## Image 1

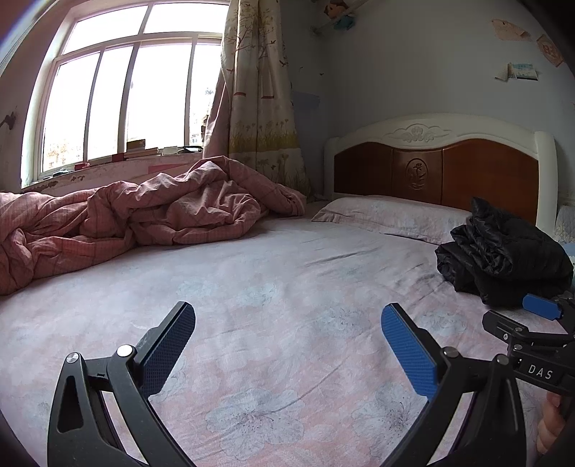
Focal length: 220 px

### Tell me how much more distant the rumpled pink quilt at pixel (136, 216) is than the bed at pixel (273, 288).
0.205 meters

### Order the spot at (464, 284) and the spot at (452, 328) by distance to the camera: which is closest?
The spot at (452, 328)

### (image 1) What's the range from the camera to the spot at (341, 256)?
0.510 meters

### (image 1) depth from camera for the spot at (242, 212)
0.714 meters

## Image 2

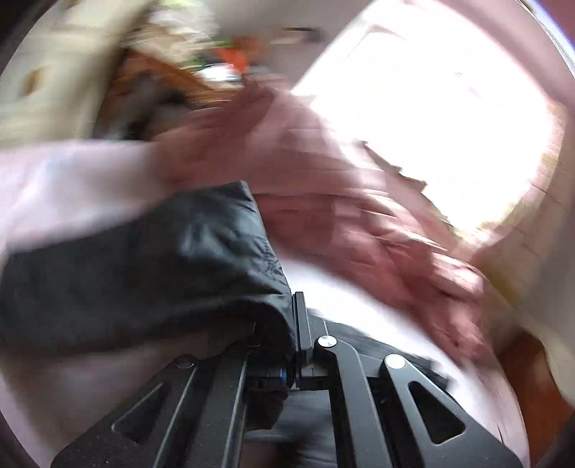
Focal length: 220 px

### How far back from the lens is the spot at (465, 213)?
1.071 meters

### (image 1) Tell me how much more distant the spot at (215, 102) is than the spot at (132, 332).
0.778 meters

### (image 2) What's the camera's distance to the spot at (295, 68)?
1.073 meters

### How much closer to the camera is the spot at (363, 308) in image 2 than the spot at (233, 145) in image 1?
0.636 meters

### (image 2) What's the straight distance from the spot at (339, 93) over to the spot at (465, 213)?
1.143 meters

